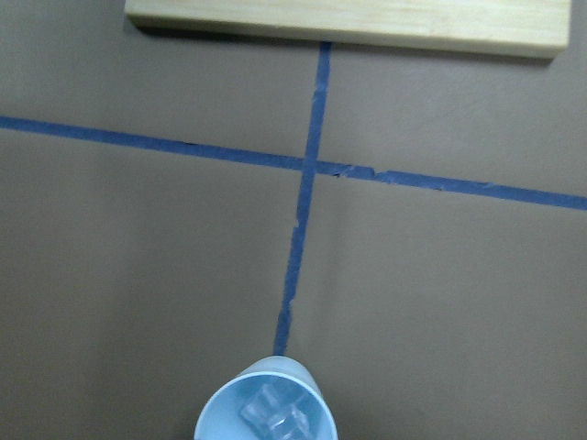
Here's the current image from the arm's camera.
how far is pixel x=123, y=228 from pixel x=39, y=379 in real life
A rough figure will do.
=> 0.13 m
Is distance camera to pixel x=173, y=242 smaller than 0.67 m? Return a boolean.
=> True
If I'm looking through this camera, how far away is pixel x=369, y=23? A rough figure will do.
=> 0.31 m
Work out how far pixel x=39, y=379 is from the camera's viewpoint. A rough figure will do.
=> 0.32 m
